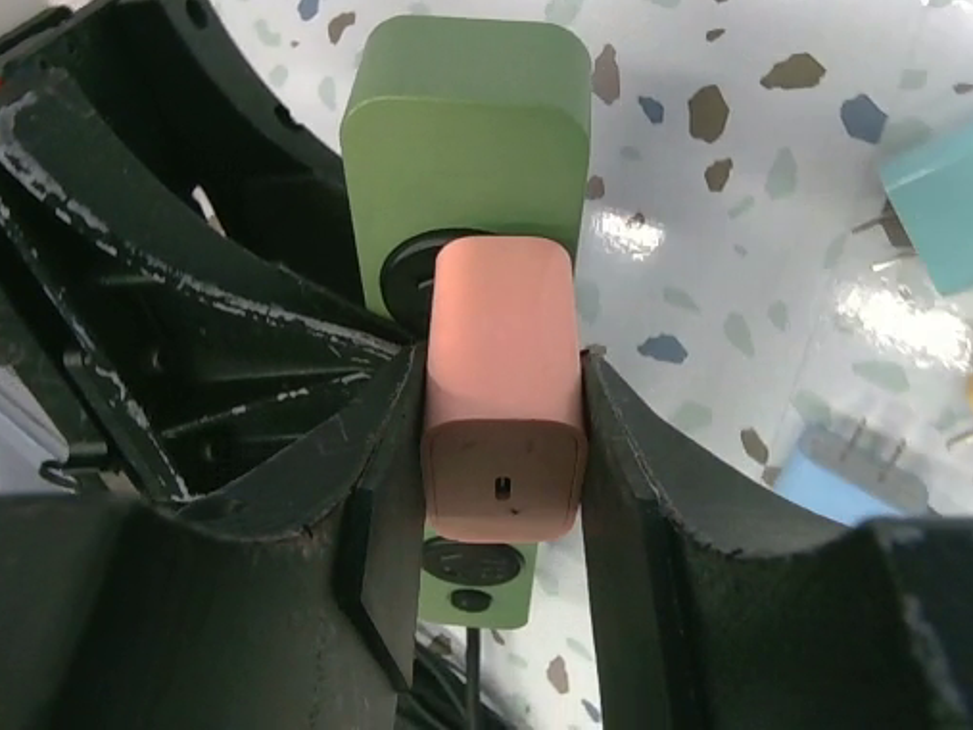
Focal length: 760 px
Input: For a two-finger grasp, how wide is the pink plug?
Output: Around 2.5 cm.
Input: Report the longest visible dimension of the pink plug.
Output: Around 5.6 cm.
